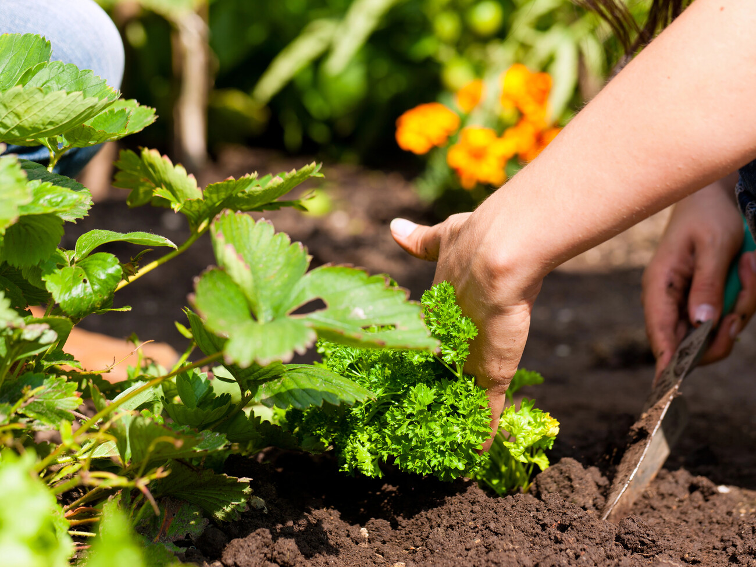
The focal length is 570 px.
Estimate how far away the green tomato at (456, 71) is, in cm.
462.5
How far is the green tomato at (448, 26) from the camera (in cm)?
460.5
